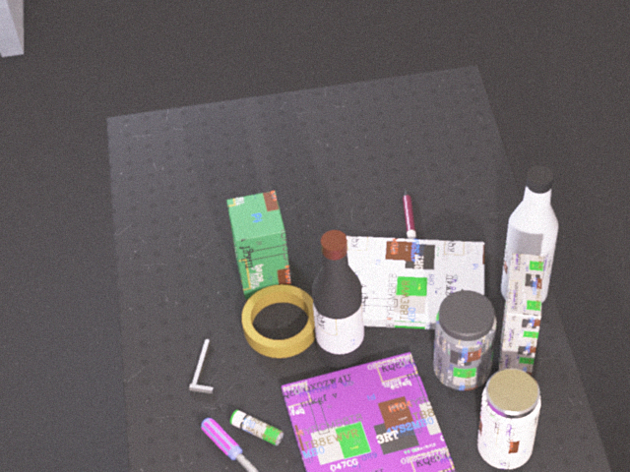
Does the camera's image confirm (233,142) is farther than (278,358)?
Yes

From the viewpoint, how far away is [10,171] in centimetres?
266.2

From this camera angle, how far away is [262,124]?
1.852m

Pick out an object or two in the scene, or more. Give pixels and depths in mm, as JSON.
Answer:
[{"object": "box", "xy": [522, 313], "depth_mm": 1409}, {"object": "book", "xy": [412, 277], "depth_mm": 1648}]

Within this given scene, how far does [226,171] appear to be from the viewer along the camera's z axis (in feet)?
5.898

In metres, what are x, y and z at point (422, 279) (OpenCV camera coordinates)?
(0.142, 0.058, 1.645)

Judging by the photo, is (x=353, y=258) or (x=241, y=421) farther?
(x=353, y=258)

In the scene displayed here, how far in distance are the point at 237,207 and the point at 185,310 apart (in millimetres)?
165

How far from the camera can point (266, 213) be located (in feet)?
5.186

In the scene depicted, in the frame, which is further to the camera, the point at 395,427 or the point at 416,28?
the point at 416,28

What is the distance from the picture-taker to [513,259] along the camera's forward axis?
1.456 metres

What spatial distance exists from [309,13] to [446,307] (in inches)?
61.86

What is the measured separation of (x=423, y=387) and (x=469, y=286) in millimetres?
167

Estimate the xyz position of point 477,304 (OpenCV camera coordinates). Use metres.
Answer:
(0.193, 0.081, 1.482)

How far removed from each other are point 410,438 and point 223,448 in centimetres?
22.5

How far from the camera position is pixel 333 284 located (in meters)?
1.455

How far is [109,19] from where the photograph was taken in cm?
294.3

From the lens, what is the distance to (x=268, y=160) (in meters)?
1.807
